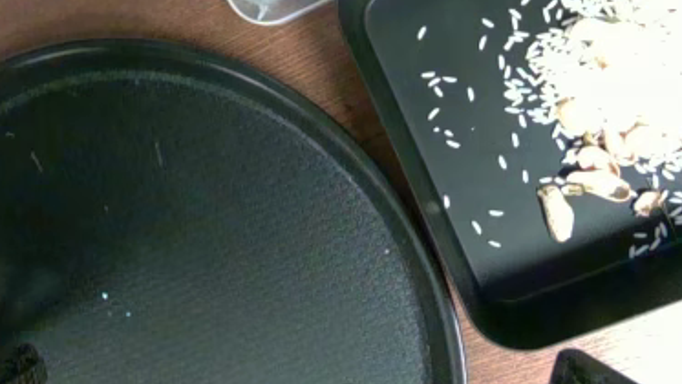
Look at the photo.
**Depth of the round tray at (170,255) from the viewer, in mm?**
The camera is 318 mm from the round tray at (170,255).

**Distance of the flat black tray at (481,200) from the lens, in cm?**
About 29.7 cm from the camera.

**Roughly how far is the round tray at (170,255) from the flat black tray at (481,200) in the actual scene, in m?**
The distance is about 0.165 m.

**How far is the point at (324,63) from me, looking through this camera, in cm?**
Close to 30.0 cm.

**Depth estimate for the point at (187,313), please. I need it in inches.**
That's 12.6 in.

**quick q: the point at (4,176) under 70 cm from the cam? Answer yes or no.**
yes

